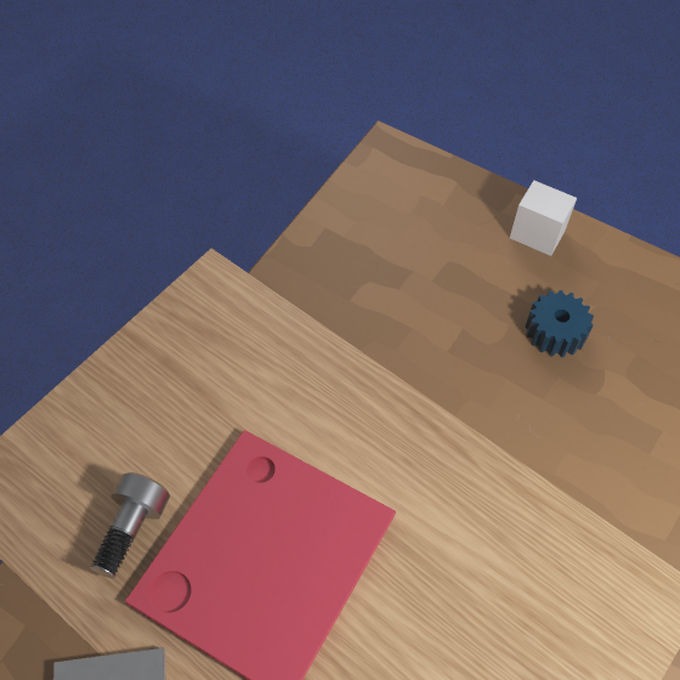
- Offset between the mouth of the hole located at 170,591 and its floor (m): 0.004 meters
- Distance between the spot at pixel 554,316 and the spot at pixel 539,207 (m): 0.099 meters
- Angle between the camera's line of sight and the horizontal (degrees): 58°
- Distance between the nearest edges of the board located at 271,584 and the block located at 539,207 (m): 0.279 meters
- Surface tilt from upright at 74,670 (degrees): 90°
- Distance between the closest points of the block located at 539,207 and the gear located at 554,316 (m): 0.053 meters
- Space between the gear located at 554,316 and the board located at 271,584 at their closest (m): 0.187 meters
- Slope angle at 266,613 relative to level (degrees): 0°
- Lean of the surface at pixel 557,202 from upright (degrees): 90°
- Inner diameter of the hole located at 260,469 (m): 0.021 meters
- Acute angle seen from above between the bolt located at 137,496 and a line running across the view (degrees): 70°
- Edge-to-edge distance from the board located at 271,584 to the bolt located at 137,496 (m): 0.013 meters
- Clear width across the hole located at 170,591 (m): 0.029 meters
